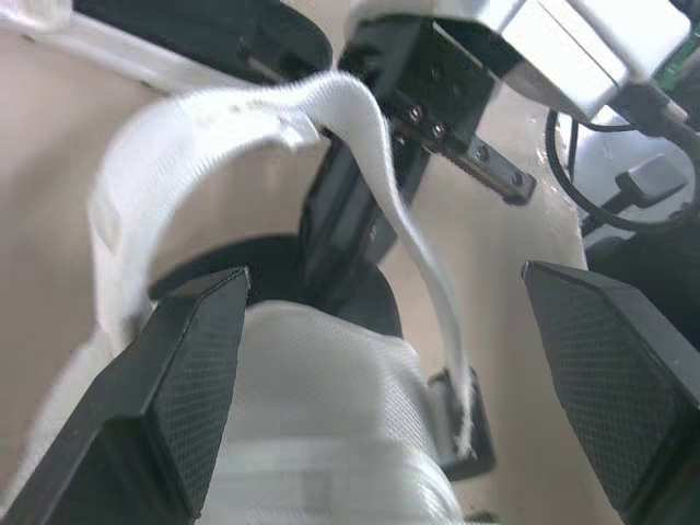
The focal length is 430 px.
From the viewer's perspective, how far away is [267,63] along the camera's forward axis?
0.154 metres

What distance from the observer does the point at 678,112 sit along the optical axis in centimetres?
11.7

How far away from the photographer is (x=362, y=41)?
15.2cm

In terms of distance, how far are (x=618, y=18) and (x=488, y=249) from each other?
17.4 cm

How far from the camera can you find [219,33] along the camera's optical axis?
20.3cm

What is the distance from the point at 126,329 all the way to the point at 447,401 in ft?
0.305

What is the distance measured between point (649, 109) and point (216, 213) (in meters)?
0.156

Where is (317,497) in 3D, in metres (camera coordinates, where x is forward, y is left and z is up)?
(0.096, 0.008, -0.054)

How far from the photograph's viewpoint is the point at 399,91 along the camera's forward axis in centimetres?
13.4

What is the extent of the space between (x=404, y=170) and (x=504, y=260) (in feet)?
0.438

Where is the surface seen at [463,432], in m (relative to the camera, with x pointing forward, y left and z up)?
(0.128, -0.032, -0.051)

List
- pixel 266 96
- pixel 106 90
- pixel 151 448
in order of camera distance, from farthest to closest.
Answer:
pixel 106 90
pixel 266 96
pixel 151 448

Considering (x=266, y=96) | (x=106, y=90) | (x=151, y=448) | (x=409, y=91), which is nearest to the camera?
(x=151, y=448)

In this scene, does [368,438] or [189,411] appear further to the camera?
[368,438]

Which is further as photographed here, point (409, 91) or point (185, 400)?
point (409, 91)

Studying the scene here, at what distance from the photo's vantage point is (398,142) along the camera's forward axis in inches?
5.99

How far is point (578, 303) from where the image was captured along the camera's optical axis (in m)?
0.080

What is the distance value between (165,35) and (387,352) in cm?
16.8

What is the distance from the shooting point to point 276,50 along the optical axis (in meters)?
0.153

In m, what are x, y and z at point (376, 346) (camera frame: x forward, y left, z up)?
(0.131, -0.007, -0.026)

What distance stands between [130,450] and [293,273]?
106 mm

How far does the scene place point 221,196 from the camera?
0.626ft

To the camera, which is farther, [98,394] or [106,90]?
[106,90]
